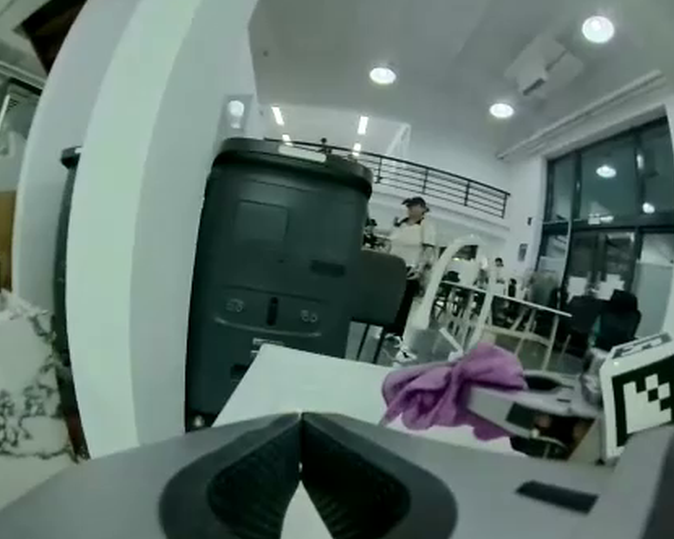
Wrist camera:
What's the distance from my viewpoint to the spot at column 403, row 283? (in feet)

4.5 feet.

I need to know: is the spot at column 414, row 155 over 7.1 feet from the camera?

Yes.

Tell me how far it is between the spot at column 499, row 354 and the spot at column 414, row 155. (in feet)

19.5 feet.

Work out how far the spot at column 268, row 495 is from the camera's viewpoint. (in feet)

0.2 feet.

Tell me the distance from the viewpoint to the spot at column 499, row 354. (in feet)

0.7 feet.

